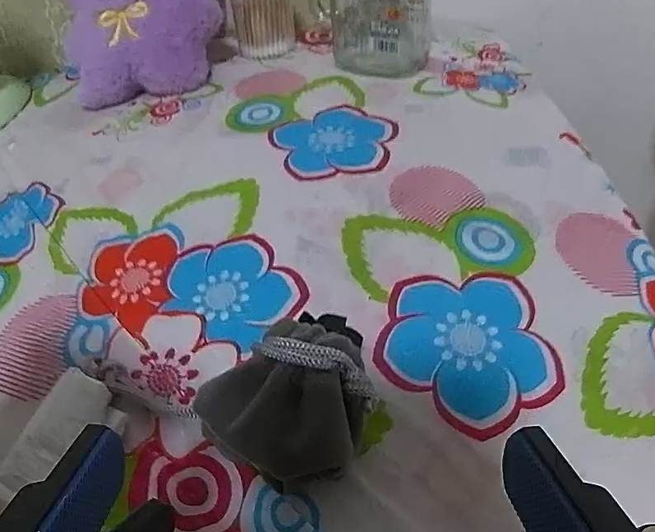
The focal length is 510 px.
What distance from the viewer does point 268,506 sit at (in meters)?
0.164

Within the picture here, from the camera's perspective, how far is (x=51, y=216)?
29.4cm

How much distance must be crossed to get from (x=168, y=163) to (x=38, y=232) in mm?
98

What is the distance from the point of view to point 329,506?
0.536 ft

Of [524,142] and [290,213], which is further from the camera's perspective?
[524,142]

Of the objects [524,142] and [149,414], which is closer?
[149,414]

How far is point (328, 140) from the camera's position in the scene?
0.327m

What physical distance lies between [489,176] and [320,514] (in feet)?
0.714

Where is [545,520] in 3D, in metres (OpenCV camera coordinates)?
(0.045, 0.052, 0.088)

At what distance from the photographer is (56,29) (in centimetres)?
47.4

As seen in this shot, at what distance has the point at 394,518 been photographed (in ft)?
0.521

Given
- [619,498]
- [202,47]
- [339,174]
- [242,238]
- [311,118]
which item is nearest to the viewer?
[619,498]

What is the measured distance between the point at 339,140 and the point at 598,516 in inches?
11.25

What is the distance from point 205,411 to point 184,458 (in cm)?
3.0

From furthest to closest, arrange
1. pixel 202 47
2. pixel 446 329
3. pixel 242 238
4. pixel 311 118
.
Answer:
pixel 202 47 → pixel 311 118 → pixel 242 238 → pixel 446 329

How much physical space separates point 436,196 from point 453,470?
159 millimetres

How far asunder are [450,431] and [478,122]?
0.777 ft

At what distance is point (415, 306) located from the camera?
0.741 feet

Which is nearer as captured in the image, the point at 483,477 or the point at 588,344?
the point at 483,477

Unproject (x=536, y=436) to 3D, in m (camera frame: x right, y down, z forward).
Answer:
(0.047, 0.038, 0.103)

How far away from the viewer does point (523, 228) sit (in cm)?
26.0

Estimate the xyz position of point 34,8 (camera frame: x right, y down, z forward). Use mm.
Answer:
(-327, -298, 451)

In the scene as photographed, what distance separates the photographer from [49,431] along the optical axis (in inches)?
6.66
